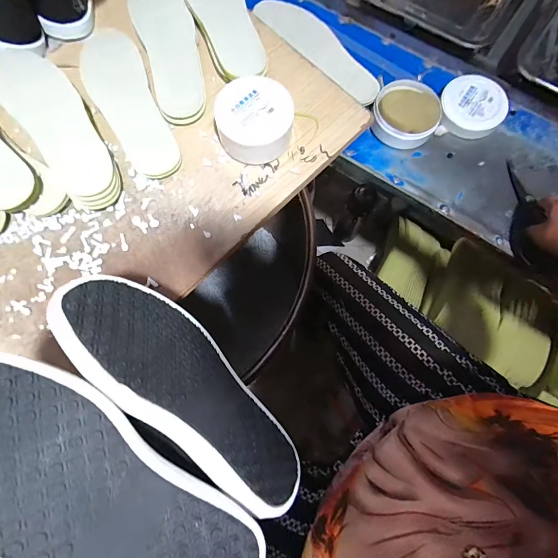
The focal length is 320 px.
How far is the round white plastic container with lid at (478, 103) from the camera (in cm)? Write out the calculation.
Endpoints: (441, 107), (509, 107)
Real size ≈ 10.9 cm
Size in the image = 509 − 441 = 68 px
Depth = focal length × real size / size in the image = 320 × 10.9 / 68 = 51.3 cm
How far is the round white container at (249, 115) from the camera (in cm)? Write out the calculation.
Endpoints: (253, 75), (253, 165)
Real size ≈ 12.2 cm
Size in the image = 165 − 75 = 90 px
Depth = focal length × real size / size in the image = 320 × 12.2 / 90 = 43.4 cm
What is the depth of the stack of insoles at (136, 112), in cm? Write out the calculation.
Endpoints: (96, 29), (158, 179)
Real size ≈ 23.0 cm
Size in the image = √((158 − 96)² + (179 − 29)²) = 162 px
Depth = focal length × real size / size in the image = 320 × 23.0 / 162 = 45.4 cm
